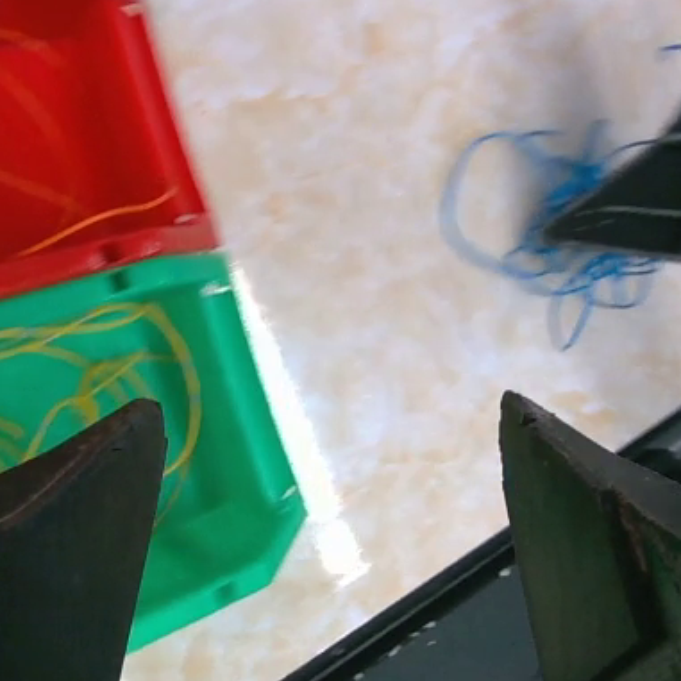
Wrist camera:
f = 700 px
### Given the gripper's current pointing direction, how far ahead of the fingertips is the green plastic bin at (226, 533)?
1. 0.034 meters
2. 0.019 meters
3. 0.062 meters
1. 0.034 meters

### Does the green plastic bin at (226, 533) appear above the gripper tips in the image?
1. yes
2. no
2. no

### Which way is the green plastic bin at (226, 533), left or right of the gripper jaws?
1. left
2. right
1. left

